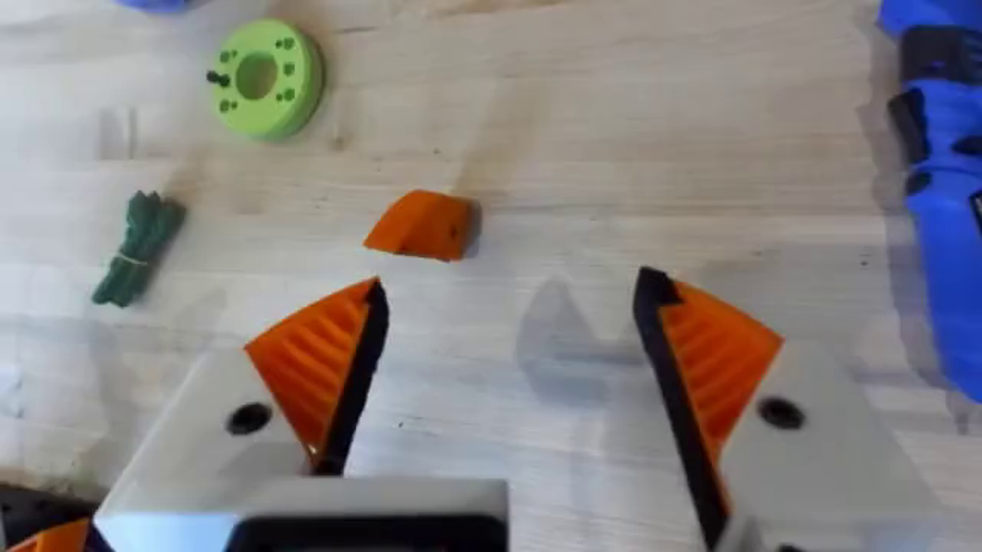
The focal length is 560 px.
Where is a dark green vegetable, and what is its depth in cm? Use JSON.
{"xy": [134, 244], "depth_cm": 43.5}
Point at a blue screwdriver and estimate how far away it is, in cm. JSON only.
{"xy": [936, 169], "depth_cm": 26.9}
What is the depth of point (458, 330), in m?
0.371
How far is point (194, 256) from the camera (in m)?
0.442
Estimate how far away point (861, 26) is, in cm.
31.5
